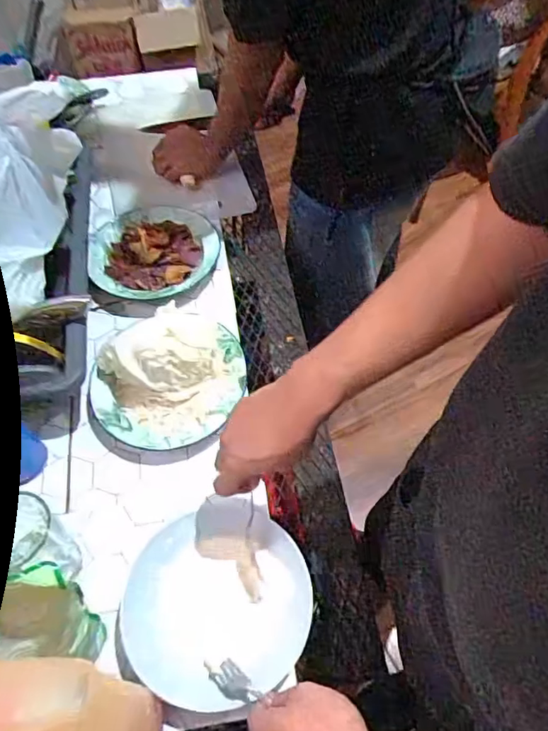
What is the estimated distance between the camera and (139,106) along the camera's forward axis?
1.16m

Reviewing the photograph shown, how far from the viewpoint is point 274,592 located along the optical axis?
0.59 m

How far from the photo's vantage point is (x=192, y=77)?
1163 millimetres

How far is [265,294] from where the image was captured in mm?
851

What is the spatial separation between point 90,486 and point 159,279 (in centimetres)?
33.1

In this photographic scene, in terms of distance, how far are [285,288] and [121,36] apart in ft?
3.71

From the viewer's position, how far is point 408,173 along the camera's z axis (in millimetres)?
930

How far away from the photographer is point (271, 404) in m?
0.50

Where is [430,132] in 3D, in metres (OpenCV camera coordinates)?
(0.249, -0.372, 0.850)

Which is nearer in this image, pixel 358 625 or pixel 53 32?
pixel 358 625

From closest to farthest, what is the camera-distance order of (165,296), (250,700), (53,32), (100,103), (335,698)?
(335,698) < (250,700) < (165,296) < (100,103) < (53,32)

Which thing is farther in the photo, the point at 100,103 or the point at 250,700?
the point at 100,103

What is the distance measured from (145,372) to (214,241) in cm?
29.5

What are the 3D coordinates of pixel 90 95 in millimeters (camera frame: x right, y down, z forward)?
(-381, -558, 1104)

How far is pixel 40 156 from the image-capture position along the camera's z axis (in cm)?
70.8

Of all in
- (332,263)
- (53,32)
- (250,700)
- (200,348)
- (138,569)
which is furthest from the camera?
(53,32)

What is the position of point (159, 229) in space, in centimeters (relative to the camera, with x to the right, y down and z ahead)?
(-18.7, -22.2, 87.2)

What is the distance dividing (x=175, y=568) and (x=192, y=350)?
0.860 feet

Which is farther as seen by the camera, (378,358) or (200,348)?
(200,348)

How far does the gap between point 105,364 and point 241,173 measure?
18.07 inches

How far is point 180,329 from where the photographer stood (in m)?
0.70

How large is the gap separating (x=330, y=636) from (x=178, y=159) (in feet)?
2.64

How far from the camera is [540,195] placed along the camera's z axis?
350 mm
